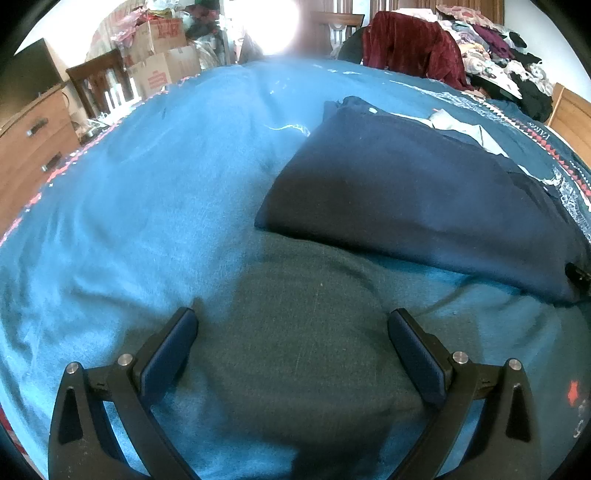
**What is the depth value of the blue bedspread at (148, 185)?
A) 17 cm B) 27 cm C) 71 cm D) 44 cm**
A) 17 cm

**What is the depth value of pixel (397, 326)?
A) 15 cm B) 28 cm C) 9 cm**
C) 9 cm

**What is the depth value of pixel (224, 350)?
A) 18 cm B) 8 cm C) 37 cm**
B) 8 cm

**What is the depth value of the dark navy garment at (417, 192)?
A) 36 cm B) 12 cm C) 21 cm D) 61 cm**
B) 12 cm

